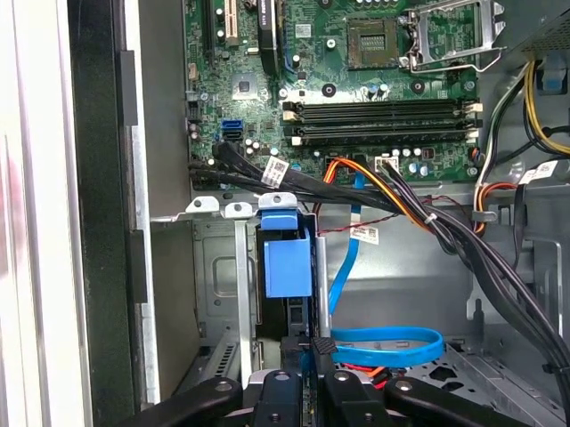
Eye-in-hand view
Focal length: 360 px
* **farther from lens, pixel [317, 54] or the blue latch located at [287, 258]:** Pixel [317, 54]
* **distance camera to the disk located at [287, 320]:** 0.17m
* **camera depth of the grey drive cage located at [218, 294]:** 0.32m
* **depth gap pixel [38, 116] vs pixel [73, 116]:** 0.18m
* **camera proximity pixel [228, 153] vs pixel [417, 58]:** Pixel [228, 153]
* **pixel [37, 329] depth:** 0.33m
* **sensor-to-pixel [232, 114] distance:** 0.30m
